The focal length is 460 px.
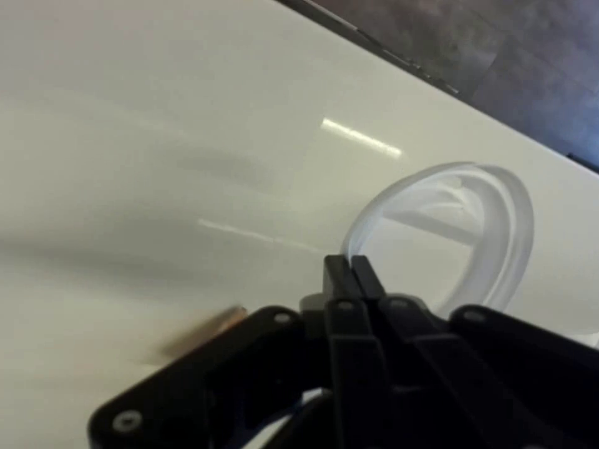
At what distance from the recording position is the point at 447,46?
3.887 ft

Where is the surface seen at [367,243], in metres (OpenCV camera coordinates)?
(0.045, 0.013, 0.310)

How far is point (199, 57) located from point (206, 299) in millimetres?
147

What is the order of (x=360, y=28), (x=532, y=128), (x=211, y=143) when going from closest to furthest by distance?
(x=211, y=143), (x=360, y=28), (x=532, y=128)

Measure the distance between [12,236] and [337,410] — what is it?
8.18 inches

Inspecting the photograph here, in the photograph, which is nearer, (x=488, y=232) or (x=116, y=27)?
(x=116, y=27)

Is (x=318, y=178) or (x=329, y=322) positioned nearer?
(x=329, y=322)

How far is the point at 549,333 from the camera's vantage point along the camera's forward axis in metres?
0.119

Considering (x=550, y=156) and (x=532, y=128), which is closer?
(x=550, y=156)

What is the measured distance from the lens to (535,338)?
0.114 meters

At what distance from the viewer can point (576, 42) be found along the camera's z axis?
4.344 feet

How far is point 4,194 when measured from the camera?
208 mm

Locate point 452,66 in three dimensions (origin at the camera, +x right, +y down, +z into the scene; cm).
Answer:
(39.1, -40.9, 121.9)

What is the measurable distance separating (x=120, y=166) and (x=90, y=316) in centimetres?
9.8

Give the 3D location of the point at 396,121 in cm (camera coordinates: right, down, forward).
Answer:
(5.5, -5.9, 26.8)

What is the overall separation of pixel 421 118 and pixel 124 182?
0.561 ft

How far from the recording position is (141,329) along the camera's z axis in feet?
0.917

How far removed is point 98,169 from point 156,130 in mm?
35

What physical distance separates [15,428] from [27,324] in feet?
0.296

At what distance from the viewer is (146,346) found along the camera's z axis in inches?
11.34

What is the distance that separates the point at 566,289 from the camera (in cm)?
43.0

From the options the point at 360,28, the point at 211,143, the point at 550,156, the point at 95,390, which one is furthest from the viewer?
the point at 360,28

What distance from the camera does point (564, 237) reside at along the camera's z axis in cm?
38.5
